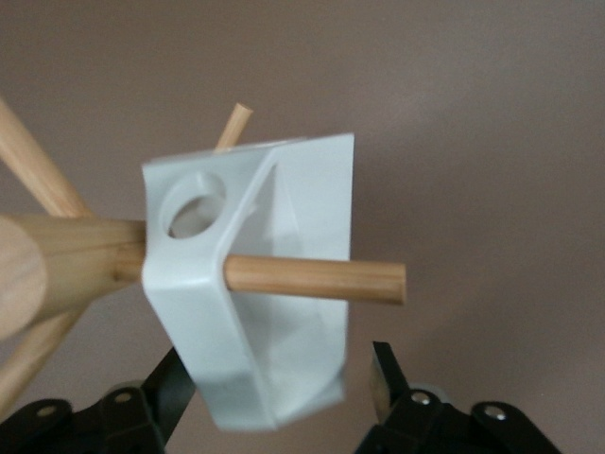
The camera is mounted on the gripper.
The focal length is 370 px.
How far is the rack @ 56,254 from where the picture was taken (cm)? 7.6
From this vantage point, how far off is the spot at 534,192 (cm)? 39.4
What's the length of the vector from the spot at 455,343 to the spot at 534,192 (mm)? 185
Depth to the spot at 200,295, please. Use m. 0.092
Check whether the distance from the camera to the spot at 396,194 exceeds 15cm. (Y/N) Y
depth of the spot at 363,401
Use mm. 376
